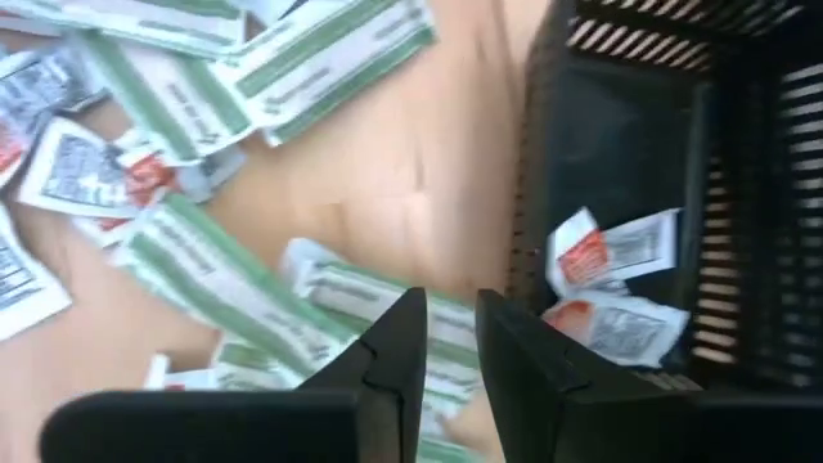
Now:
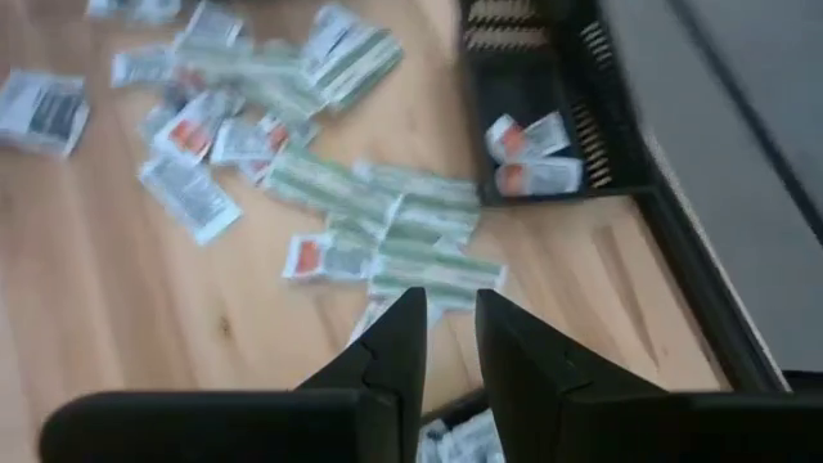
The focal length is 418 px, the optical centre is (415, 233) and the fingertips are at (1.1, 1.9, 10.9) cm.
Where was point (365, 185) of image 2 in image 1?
[297, 302]
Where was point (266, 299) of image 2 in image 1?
out of view
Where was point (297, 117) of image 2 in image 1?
[191, 146]
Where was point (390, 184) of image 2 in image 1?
[342, 304]
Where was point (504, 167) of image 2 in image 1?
[561, 306]
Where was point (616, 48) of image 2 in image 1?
out of view
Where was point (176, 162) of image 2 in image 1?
out of view
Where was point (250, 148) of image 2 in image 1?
[93, 193]
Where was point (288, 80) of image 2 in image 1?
[188, 62]
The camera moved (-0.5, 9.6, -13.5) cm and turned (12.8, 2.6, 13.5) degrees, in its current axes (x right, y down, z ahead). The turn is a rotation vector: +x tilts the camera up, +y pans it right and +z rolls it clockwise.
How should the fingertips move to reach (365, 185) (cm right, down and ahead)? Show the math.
Same point in image 1: (297, 302)
Lens distortion: small
With the camera's turn undone = (297, 302) rotated by (-12.8, -2.6, -13.5) degrees = (300, 435)
Disparity in y = 435 - 185 = 250 px
Pixels from centre = 435 - 233 = 202 px
Depth = (focal length * move down - pixels from centre * move ahead) / disparity = (418 * 9.6 - 202 * (-13.5)) / 250 = (4012.8 - (-2727)) / 250 = 6739.8 / 250 = 27.0 cm
Right of the camera = (x - centre x) * depth / focal length = (365 - 415) * 27.0 / 418 = -3.2 cm
Down from the camera = (y - centre y) * depth / focal length = (185 - 233) * 27.0 / 418 = -3.1 cm
Offset = (right, down, depth) - fingertips = (-3.2, -3.1, 27.0) - (1.1, 1.9, 10.9) = (-4.3, -5.0, 16.1) cm
Is that point where the fingertips would close? no
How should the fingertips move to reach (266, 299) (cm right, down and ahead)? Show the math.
Same point in image 1: out of view, so can't triangulate
Depth: about 25.0 cm
Right of the camera = (x - centre x) * depth / focal length = (266 - 415) * 25.0 / 418 = -8.9 cm
Down from the camera = (y - centre y) * depth / focal length = (299 - 233) * 25.0 / 418 = 3.9 cm
Offset = (right, down, depth) - fingertips = (-8.9, 3.9, 25.0) - (1.1, 1.9, 10.9) = (-10.0, 2.0, 14.1) cm
Is that point where the fingertips would close? no
